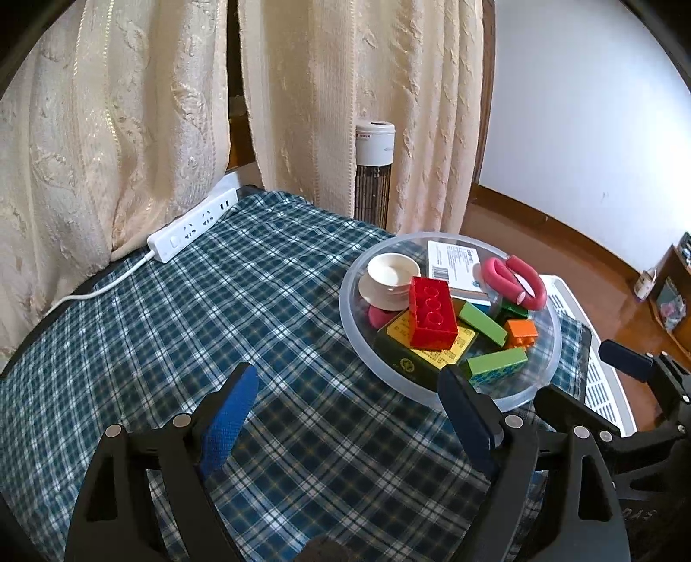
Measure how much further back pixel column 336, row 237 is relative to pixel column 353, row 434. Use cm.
18.6 cm.
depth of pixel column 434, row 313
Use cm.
18.9 cm.
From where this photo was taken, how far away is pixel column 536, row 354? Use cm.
21.4 cm.
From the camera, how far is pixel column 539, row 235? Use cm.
184.0 cm.
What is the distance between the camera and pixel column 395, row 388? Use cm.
17.4 cm.
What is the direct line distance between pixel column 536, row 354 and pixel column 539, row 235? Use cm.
227.9 cm.
